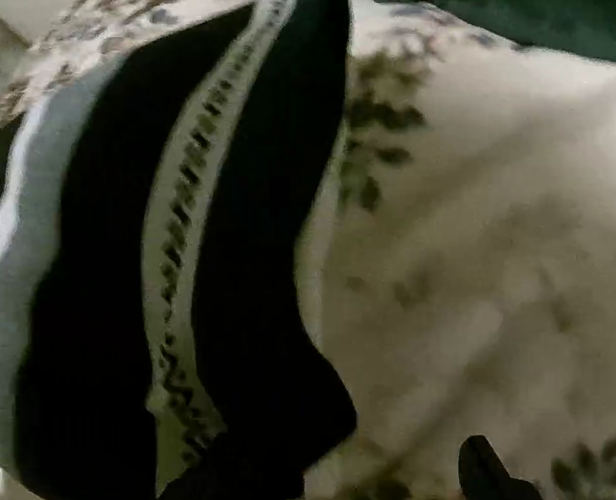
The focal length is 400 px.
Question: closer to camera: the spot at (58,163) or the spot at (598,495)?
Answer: The spot at (598,495)

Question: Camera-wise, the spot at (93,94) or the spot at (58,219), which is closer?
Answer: The spot at (58,219)

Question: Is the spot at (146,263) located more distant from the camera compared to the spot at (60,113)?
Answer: No

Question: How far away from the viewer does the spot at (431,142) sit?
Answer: Approx. 9.0 in

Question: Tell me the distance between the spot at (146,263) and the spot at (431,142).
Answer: Approx. 6.9 in

